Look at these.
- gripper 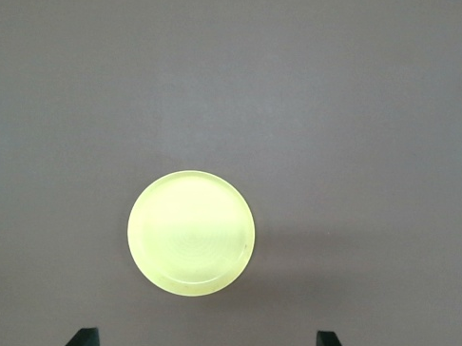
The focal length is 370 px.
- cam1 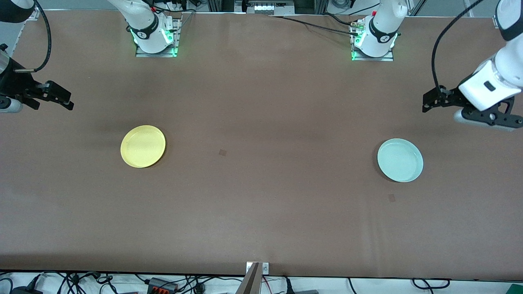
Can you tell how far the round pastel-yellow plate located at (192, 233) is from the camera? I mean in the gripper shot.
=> 55.2 cm
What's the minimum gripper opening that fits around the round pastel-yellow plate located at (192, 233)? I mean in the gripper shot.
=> 18.8 cm
